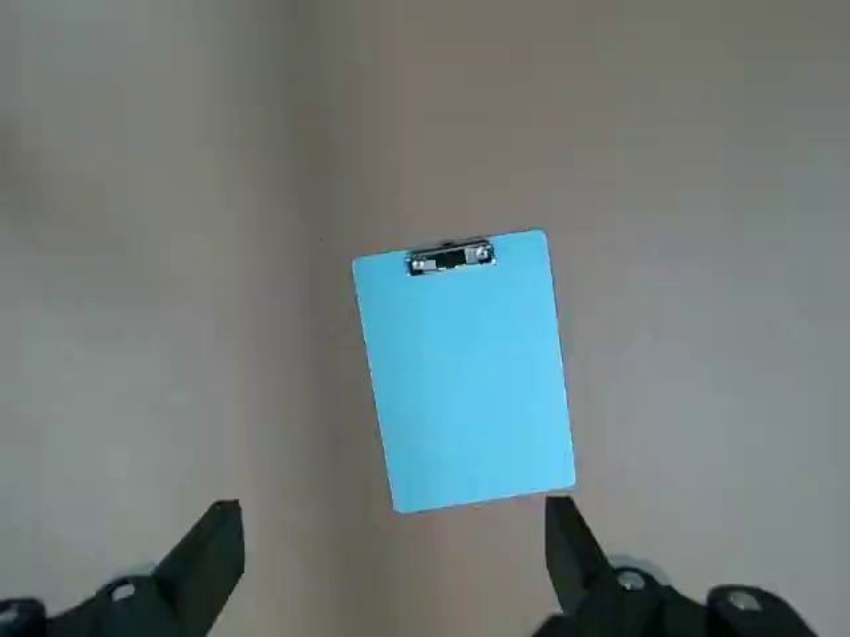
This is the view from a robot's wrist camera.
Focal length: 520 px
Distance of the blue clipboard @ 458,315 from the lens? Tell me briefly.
591 millimeters from the camera.
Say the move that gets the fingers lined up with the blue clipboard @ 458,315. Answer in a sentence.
Move the gripper 44 millimeters right and 10 millimeters up.
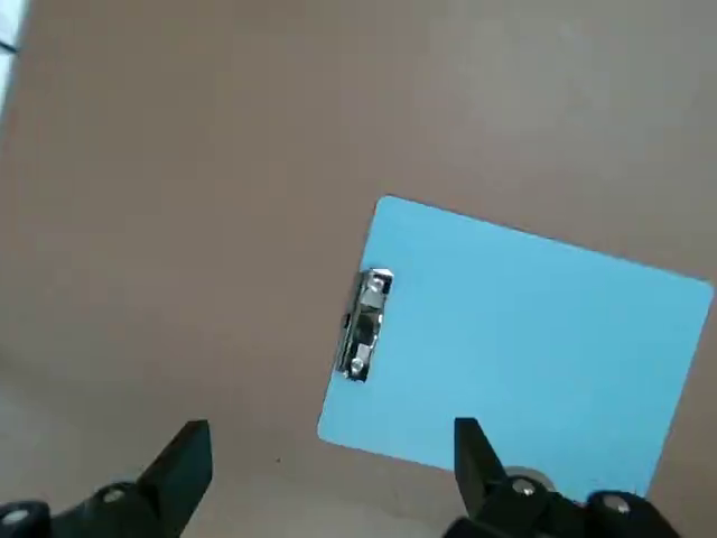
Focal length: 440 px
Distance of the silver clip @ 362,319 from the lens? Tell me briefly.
371 millimeters from the camera.
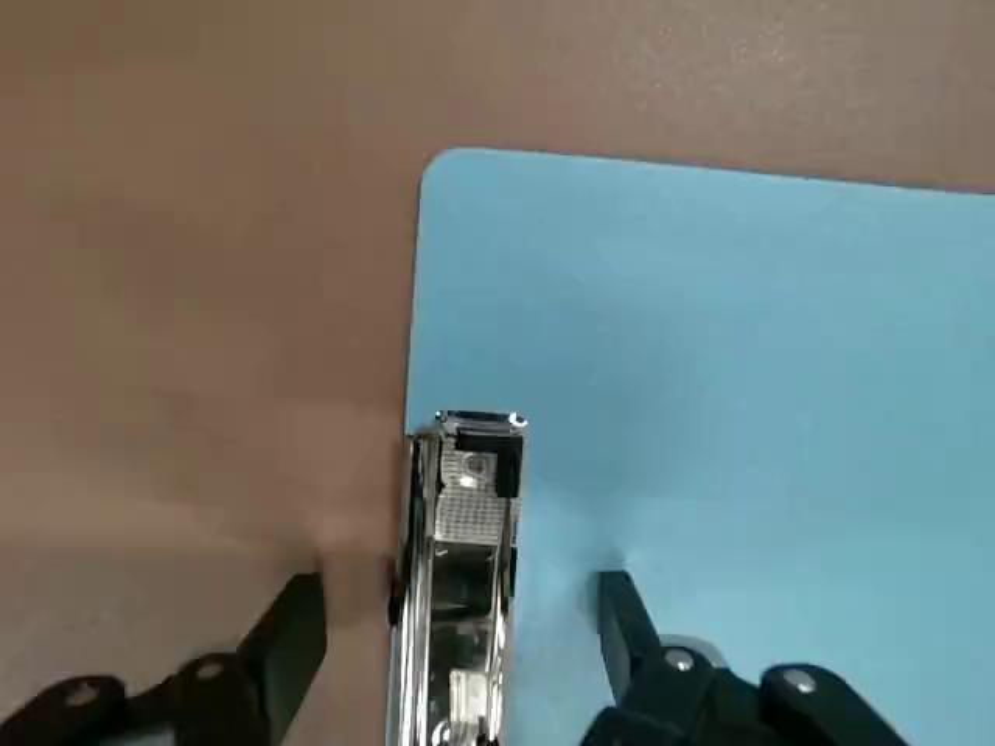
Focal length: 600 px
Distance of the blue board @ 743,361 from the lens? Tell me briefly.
145 millimeters from the camera.
